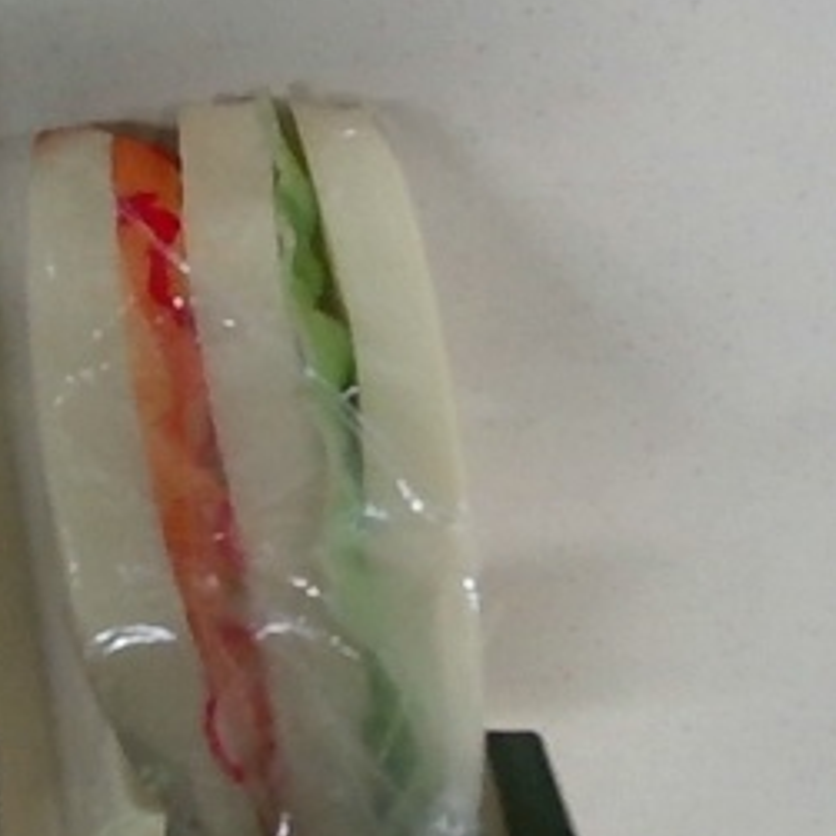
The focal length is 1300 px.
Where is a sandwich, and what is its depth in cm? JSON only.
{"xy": [251, 461], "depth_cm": 15.3}
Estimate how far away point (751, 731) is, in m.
0.216
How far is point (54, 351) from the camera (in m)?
0.163
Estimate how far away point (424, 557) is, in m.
0.152
